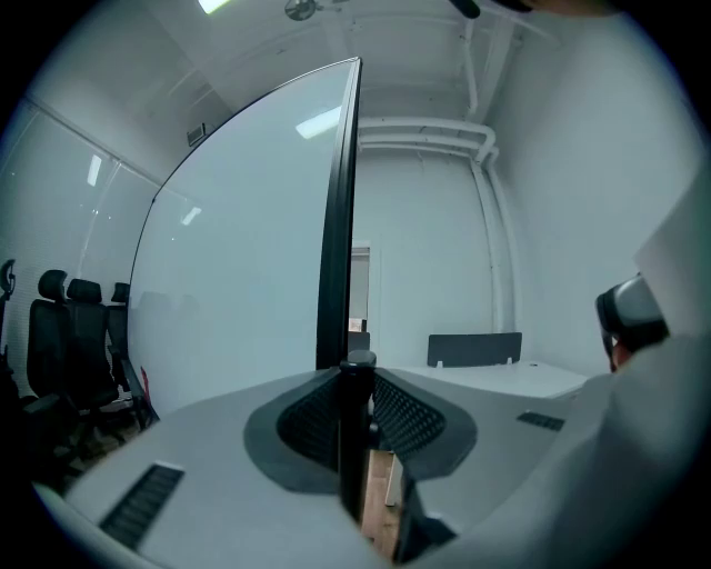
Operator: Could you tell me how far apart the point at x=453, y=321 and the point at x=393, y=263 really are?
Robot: Around 0.69 metres, point to point.
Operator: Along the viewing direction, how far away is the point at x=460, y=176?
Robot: It's 1.40 metres away.
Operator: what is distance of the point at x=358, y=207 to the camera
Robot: That's 1.52 metres.
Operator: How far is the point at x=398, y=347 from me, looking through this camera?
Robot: 1.27 metres from the camera.
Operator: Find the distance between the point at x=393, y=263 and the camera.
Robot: Its depth is about 1.38 metres.
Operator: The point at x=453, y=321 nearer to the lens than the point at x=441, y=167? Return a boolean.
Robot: true
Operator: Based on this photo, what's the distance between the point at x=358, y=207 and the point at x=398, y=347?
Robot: That's roughly 1.31 metres.
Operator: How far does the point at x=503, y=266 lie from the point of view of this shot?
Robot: It's 1.21 metres away.
